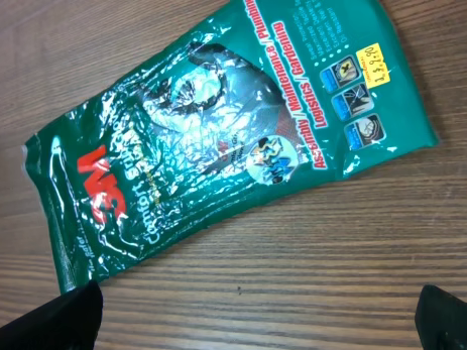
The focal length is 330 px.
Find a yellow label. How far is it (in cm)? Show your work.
Location: (370, 55)
Opposite edges: (367, 47), (379, 85)
Apparent size = √((379 − 367)² + (85 − 47)²) = 40 px
Physical size ≈ 2.1 cm
Distance = focal length × physical size / apparent size = 330 × 2.1 / 40 = 17.3 cm
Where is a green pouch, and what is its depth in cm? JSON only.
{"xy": [272, 105], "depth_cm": 19.3}
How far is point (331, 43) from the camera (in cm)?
17.9
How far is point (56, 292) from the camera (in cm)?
28.2
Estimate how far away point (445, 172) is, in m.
0.172
